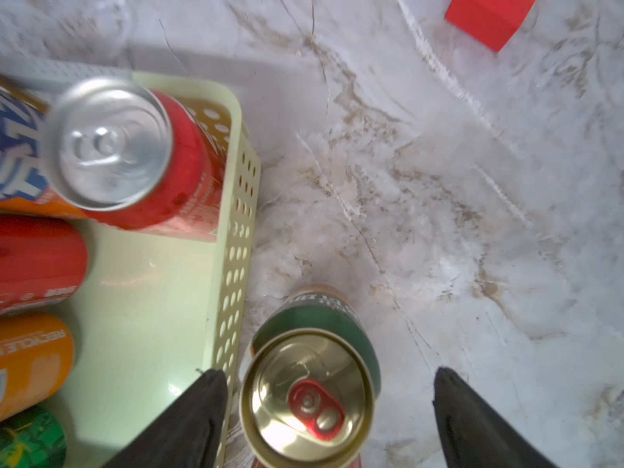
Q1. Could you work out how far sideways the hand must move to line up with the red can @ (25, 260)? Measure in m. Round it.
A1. Left 0.20 m.

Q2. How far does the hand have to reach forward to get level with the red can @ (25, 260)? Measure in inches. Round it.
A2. 3 in.

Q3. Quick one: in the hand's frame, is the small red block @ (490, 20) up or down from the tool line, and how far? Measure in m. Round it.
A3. Up 0.14 m.

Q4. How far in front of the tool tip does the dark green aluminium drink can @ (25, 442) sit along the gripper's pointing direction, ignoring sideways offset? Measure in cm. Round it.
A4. 4 cm.

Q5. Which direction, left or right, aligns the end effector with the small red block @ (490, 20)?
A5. Right.

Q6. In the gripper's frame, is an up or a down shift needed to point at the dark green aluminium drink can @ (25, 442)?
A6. Down.

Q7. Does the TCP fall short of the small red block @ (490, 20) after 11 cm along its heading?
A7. Yes.

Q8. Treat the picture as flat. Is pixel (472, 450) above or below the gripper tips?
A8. Below.

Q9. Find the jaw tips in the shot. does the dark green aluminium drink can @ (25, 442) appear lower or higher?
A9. Lower.

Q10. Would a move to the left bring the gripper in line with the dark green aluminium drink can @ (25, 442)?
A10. Yes.

